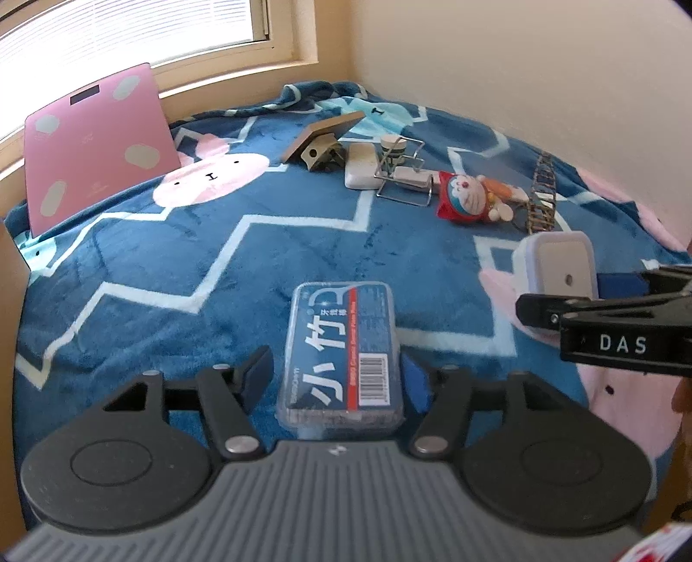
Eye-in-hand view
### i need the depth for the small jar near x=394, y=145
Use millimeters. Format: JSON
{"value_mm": 353}

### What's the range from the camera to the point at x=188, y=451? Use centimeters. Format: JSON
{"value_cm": 5.5}

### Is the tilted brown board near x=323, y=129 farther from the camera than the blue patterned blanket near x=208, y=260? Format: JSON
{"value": true}

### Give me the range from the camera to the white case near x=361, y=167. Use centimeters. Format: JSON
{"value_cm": 33.8}

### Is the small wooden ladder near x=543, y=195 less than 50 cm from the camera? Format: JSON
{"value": true}

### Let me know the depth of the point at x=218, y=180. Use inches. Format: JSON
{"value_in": 14.3}

